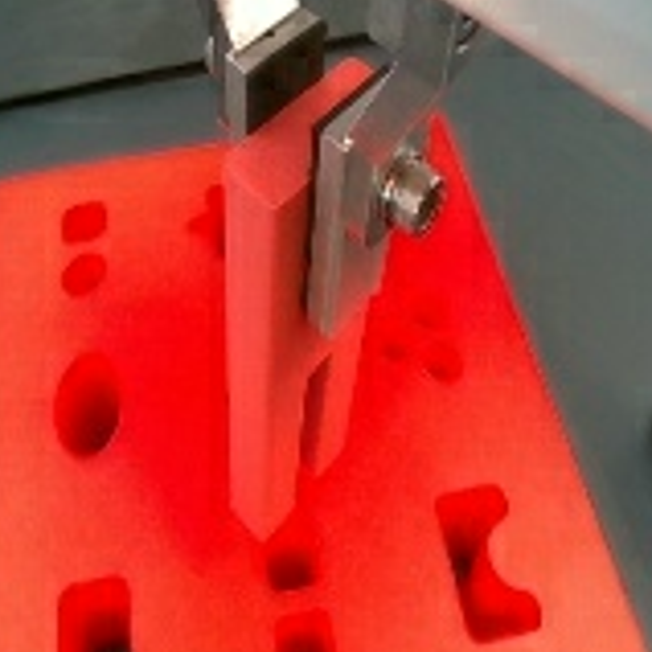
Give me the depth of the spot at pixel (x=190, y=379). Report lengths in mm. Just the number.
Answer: 257
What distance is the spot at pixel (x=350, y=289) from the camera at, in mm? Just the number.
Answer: 131
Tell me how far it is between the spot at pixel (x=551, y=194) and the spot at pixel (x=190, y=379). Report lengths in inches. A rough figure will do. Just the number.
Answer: 10
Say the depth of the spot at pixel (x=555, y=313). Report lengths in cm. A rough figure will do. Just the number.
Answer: 35
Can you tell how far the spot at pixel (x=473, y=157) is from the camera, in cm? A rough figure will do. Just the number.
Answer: 41
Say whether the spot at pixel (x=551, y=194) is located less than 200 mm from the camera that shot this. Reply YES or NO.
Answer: NO
